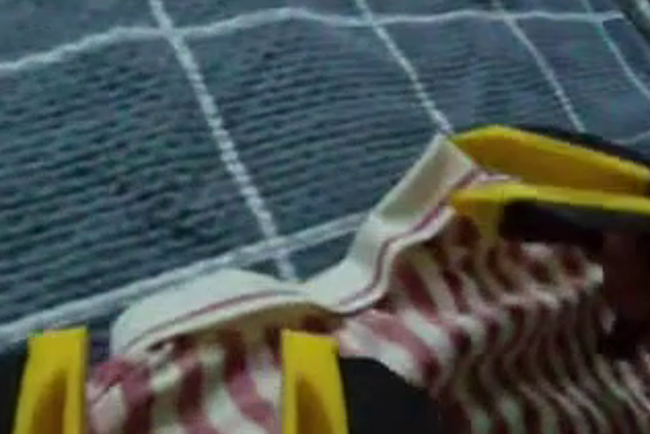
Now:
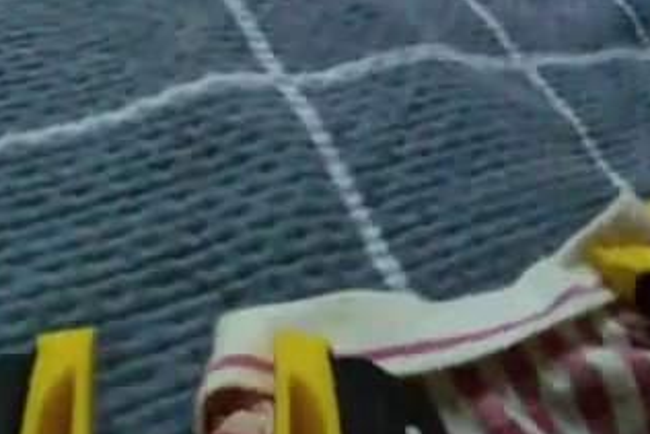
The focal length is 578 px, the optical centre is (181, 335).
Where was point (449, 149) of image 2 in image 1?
[294, 87]
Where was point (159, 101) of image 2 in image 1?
[77, 47]
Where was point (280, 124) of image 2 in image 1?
[166, 66]
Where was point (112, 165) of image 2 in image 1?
[41, 94]
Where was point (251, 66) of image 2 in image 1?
[148, 21]
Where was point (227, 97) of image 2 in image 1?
[127, 46]
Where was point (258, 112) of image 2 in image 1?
[149, 57]
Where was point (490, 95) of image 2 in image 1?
[337, 47]
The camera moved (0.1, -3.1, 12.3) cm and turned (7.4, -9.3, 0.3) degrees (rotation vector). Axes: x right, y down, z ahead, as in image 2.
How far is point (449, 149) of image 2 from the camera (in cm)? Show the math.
Match in image 1: (294, 87)
Lens distortion: too large to triangulate
Depth by eye ≈ 32.4 cm
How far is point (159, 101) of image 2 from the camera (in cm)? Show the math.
Match in image 1: (77, 47)
Lens distortion: too large to triangulate
Depth by eye ≈ 30.6 cm
